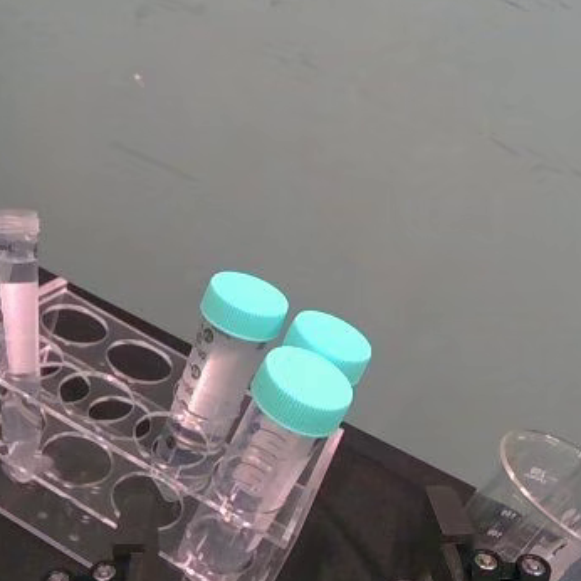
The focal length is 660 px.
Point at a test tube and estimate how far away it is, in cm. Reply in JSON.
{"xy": [15, 229], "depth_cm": 25.2}
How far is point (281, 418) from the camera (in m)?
0.224
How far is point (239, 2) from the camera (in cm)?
70.9
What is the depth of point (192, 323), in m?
0.867
